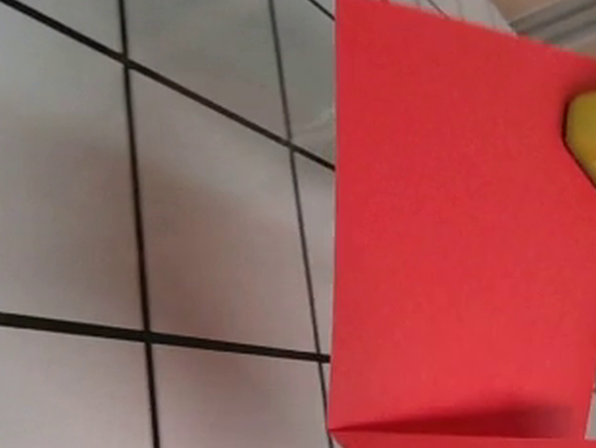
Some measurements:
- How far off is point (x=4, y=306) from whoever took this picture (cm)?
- I'd say 20.7 cm.
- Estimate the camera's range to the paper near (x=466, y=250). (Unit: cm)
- Its depth is about 18.5 cm.
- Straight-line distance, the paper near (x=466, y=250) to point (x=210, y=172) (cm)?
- 14.1 cm or so.
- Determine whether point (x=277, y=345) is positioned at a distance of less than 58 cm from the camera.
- Yes.
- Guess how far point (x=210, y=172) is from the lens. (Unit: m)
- The camera is 0.301 m from point (x=210, y=172).
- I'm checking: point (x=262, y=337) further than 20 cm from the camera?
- Yes.
